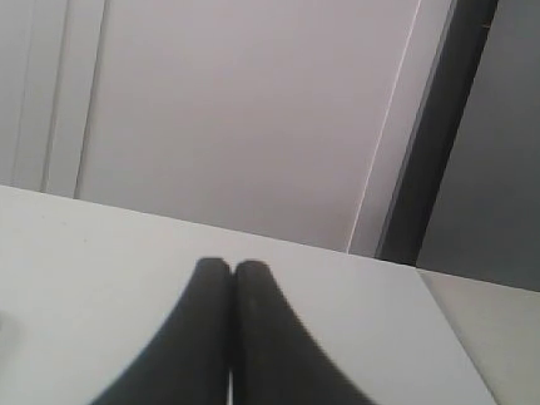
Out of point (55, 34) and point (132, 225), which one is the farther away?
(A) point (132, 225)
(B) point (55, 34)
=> (B)
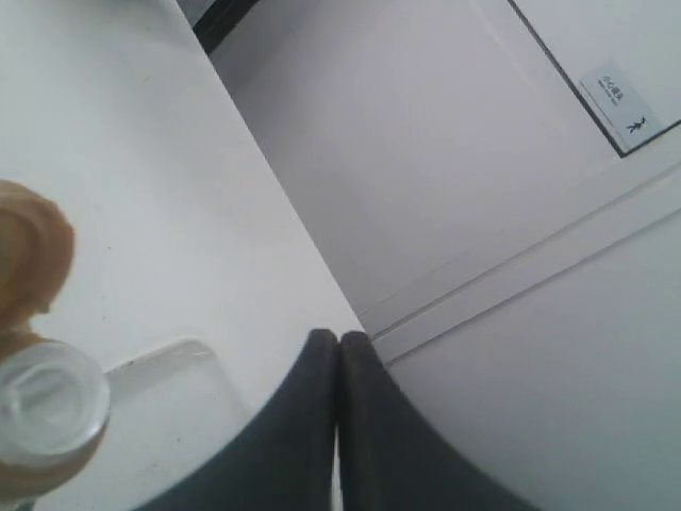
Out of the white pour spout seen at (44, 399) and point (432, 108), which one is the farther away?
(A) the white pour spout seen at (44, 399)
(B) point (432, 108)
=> (B)
